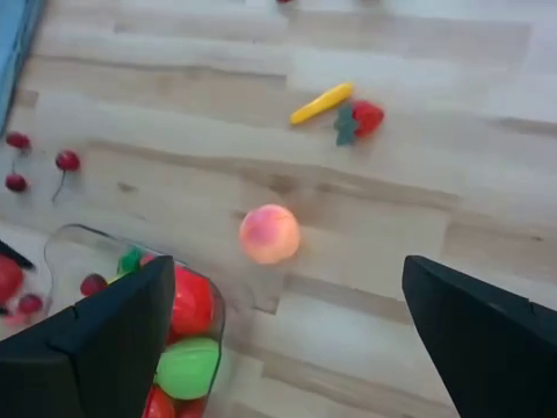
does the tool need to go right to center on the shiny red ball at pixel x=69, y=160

no

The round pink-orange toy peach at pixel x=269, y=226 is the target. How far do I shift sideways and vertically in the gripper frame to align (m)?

0.006 m to the left and 0.073 m down

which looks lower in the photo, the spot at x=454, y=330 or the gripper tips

the spot at x=454, y=330

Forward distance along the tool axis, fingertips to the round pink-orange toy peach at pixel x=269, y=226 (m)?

0.203 m

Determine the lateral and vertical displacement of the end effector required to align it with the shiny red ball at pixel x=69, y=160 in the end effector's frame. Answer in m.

0.234 m to the left and 0.045 m down

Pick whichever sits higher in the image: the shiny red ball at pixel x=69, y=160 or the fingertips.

the shiny red ball at pixel x=69, y=160

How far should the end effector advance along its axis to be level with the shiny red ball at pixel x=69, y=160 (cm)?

32.7 cm

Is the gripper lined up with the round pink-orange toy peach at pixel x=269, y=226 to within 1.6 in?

no

